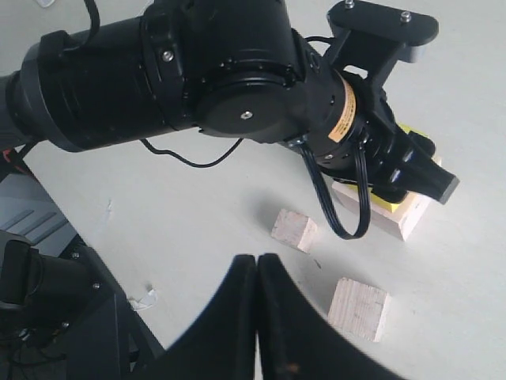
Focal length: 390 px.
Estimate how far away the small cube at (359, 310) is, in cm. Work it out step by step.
Real size ~ 4.9 cm
Edge pixels: (352, 333), (367, 285)
Size in pixels = sqrt((367 - 352)**2 + (333 - 285)**2) = 50 px
Distance from the camera = focal length * real size / size in pixels = 390 * 4.9 / 50 = 38.2 cm
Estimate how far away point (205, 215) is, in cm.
58.4
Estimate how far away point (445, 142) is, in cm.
47.7
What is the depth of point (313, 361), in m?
0.07
